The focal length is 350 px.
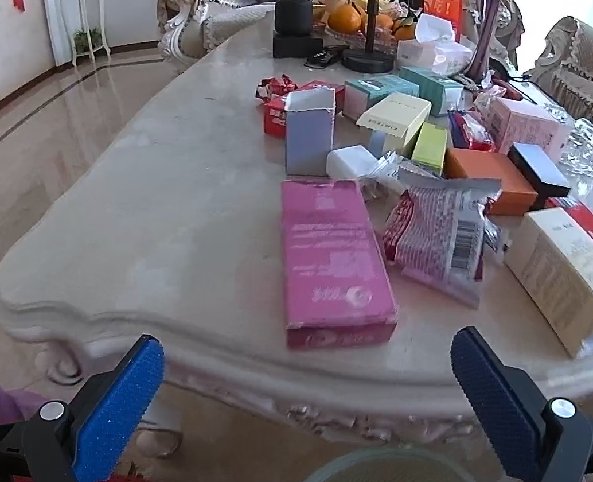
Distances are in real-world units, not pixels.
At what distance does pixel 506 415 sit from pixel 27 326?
27.8cm

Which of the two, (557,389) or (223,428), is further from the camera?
(223,428)

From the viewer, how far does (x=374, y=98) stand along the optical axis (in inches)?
14.15

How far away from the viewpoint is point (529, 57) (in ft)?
4.26

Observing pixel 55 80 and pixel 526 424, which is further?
pixel 55 80

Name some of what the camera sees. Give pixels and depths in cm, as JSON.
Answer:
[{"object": "cream marble desk", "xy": [147, 225], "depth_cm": 25.9}, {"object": "crinkled red-and-white snack wrapper", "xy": [439, 236], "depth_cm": 20.0}, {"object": "flat pink cardboard box", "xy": [334, 259], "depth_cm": 19.5}]

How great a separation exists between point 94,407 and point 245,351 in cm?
12.3

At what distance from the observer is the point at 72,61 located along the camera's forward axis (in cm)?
259.9

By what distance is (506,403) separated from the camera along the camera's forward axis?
69 mm

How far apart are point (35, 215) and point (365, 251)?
1376mm

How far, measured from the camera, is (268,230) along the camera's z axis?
0.26 m

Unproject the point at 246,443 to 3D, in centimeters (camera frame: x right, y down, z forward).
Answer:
(-9.2, 36.1, 55.3)

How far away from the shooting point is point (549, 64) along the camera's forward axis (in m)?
1.09

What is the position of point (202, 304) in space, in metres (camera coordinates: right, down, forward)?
(-0.057, 0.039, 0.206)

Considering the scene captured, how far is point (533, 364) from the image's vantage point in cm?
17.1

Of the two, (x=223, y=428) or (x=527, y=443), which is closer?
(x=527, y=443)

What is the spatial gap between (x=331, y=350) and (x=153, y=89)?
228.6 cm

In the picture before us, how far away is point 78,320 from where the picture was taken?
0.646 ft
